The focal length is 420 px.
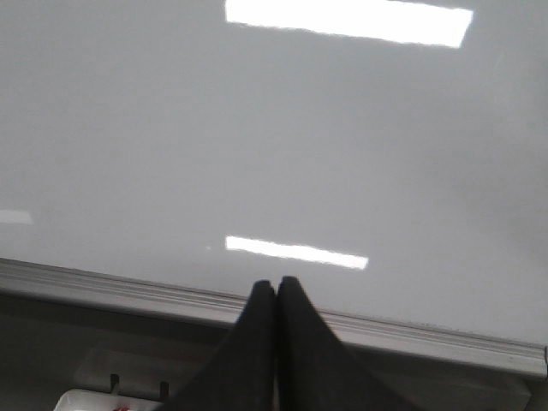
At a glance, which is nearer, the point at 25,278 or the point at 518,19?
the point at 25,278

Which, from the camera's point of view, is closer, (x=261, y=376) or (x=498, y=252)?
(x=261, y=376)

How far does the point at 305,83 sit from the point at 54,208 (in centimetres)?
18.0

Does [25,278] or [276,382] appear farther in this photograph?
[25,278]

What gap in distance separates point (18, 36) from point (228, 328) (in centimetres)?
23.9

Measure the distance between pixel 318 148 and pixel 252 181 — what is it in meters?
0.050

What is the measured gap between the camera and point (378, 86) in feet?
0.935

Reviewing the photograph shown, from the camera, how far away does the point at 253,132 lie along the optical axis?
27.8 cm

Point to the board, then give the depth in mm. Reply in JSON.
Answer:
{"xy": [274, 128], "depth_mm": 278}

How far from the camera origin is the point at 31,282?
251mm

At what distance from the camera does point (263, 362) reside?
0.075 m

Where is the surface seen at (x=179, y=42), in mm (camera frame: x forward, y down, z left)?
(286, -105, 67)

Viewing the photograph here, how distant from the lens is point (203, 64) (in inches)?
11.19

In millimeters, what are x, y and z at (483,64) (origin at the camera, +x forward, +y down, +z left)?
(289, -90, -141)

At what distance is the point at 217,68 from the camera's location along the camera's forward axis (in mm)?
284

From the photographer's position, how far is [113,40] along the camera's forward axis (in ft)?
0.936

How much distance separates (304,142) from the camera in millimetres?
277

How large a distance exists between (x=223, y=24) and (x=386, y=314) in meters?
0.220
